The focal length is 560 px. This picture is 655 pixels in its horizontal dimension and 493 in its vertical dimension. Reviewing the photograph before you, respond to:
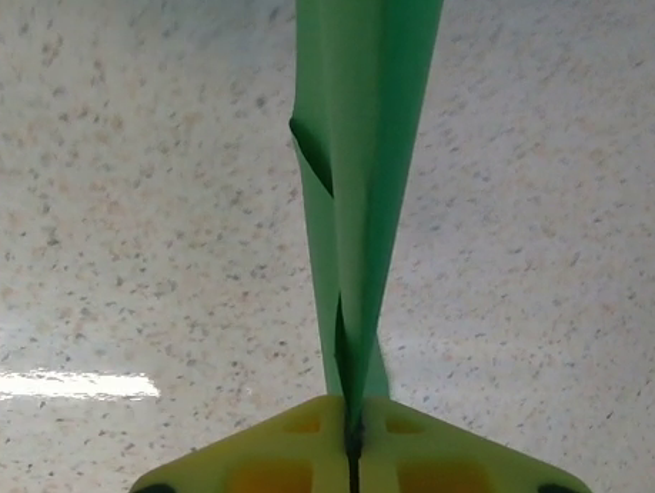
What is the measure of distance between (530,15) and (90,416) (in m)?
0.248

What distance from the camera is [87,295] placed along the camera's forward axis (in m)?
0.203

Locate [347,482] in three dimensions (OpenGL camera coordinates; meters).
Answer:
(0.002, -0.027, -0.065)

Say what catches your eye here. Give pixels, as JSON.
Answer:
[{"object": "folded paper plane", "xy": [373, 85]}]

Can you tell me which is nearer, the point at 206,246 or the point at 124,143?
the point at 124,143

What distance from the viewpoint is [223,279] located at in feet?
0.726

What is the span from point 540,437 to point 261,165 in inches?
9.27

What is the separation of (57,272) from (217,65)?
0.300ft

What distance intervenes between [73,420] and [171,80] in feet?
0.429

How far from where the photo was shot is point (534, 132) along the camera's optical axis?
0.862ft

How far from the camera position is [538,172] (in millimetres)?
270

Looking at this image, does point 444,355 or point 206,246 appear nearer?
point 206,246

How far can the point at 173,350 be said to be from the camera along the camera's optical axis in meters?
0.222

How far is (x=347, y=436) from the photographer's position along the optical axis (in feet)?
0.249

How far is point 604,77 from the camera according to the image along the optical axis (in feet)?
0.890

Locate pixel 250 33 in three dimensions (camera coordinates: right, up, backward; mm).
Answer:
(-28, 77, -199)

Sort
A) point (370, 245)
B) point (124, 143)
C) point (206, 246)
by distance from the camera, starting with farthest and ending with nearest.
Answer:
point (206, 246)
point (124, 143)
point (370, 245)

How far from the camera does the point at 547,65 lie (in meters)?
0.255
